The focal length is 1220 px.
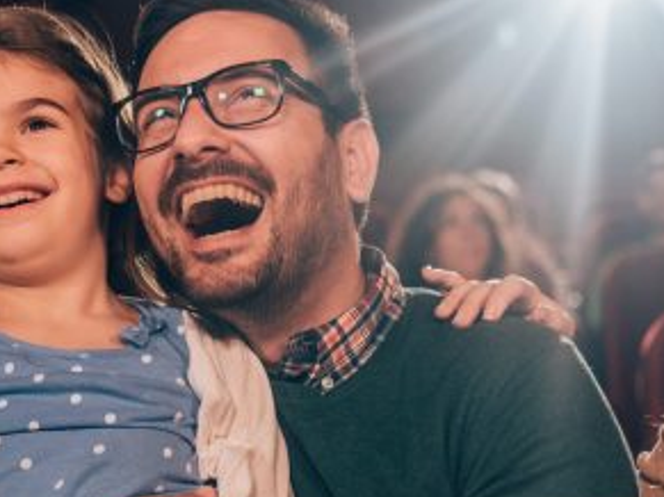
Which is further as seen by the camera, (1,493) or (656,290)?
(656,290)

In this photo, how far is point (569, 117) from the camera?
12.4m

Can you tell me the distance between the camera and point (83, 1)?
37.9 ft

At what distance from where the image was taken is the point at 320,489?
1.55m

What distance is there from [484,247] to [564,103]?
28.1 ft

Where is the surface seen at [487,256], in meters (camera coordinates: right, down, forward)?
(0.52, 0.03, 4.09)

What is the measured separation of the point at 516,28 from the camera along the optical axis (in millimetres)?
11794

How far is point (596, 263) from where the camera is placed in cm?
560

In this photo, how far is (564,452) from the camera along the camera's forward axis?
140 centimetres

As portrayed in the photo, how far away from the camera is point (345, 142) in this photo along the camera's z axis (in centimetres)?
180

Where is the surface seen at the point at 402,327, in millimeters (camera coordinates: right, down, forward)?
(97, 108, 1663)

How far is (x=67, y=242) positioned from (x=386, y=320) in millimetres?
443

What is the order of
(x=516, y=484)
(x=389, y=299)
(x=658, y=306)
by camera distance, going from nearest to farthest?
(x=516, y=484)
(x=389, y=299)
(x=658, y=306)

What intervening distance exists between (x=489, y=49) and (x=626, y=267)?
8760 mm

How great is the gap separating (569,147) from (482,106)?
3.49 ft

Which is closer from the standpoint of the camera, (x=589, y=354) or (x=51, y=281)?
(x=51, y=281)

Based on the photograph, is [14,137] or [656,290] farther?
[656,290]

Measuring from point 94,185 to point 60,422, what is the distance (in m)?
0.35

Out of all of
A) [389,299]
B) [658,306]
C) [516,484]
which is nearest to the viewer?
[516,484]

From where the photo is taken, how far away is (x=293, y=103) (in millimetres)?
1703

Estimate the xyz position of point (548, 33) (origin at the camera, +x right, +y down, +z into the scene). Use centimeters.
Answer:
(215, -213, 1201)

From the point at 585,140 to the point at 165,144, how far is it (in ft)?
36.8

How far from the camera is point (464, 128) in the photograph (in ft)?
40.0
